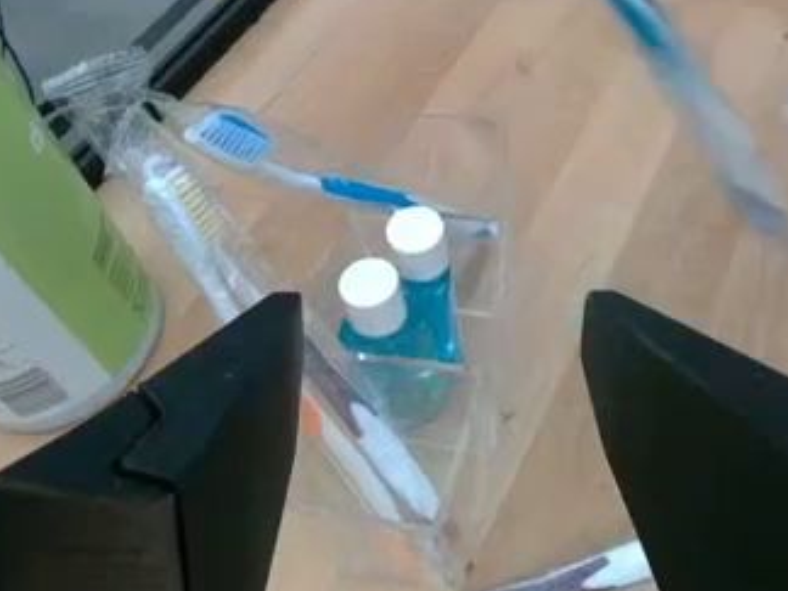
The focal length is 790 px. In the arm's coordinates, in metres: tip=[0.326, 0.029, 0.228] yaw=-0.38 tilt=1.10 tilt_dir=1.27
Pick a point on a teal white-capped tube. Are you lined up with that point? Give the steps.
Teal white-capped tube: pixel (417, 224)
Where the gripper would land, going straight down: below the image
Offset right in the image ~ -0.010 m
Offset up in the image ~ 0.118 m
Image right, in the arm's axes = (cos(yaw), sin(yaw)) = (cos(-0.38), sin(-0.38)) = (0.929, -0.371)
Image up, in the arm's axes = (-sin(yaw), cos(yaw)) = (0.371, 0.929)
Move = offset right * image right + offset up * image up = -0.010 * (0.929, -0.371) + 0.118 * (0.371, 0.929) = (0.034, 0.113) m
New position = tip + move = (0.326, 0.029) + (0.034, 0.113) = (0.360, 0.142) m
Distance to move = sqrt(0.034**2 + 0.113**2) = 0.118 m
Lined up (within 0.02 m)? 0.118 >= 0.02, so no
